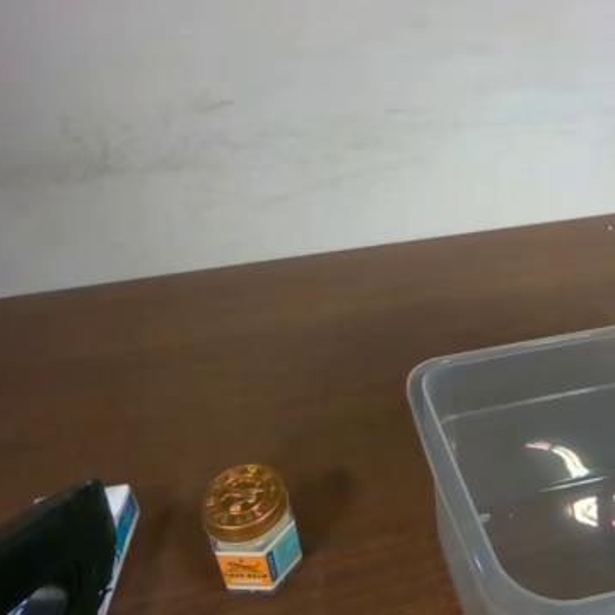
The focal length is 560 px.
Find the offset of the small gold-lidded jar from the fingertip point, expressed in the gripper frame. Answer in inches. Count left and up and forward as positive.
[2.4, -4.9, 4.4]
